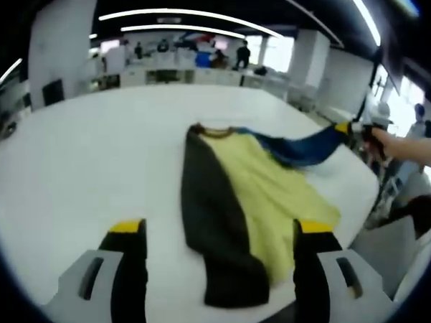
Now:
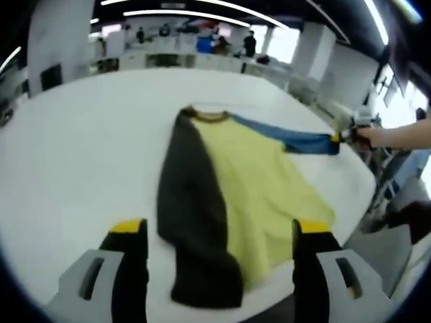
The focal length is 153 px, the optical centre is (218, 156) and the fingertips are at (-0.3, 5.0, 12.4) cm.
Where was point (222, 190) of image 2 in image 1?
[240, 202]
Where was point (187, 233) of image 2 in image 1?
[211, 242]
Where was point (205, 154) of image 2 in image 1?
[219, 169]
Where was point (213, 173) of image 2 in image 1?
[229, 186]
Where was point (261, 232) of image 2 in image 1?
[280, 238]
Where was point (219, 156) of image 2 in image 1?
[231, 170]
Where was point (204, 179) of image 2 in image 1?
[221, 193]
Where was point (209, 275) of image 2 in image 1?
[237, 278]
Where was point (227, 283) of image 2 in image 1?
[254, 284]
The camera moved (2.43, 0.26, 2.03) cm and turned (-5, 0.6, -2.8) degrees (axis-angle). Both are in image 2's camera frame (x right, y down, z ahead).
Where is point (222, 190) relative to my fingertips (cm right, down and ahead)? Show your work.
Same point in image 1: (240, 202)
Lens distortion: too large to triangulate
Depth by eye ≈ 26.1 cm
Right of the camera = (x − centre x) × depth ÷ focal length = (222 − 218) × 26.1 ÷ 153 = 0.7 cm
Down from the camera = (y − centre y) × depth ÷ focal length = (190 − 156) × 26.1 ÷ 153 = 5.8 cm
Offset = (right, down, depth) − fingertips = (0.7, 5.8, 26.1) − (-0.3, 5.0, 12.4) = (1.0, 0.8, 13.7) cm
Would closing now pinch that exact spot? no
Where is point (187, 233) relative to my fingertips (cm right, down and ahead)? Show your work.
Same point in image 1: (211, 242)
Lens distortion: too large to triangulate
Depth by eye ≈ 17.8 cm
Right of the camera ≈ -4.1 cm
Down from the camera ≈ 10.0 cm
Offset = (right, down, depth) − fingertips = (-4.1, 10.0, 17.8) − (-0.3, 5.0, 12.4) = (-3.8, 5.0, 5.4) cm
Would closing now pinch that exact spot? no
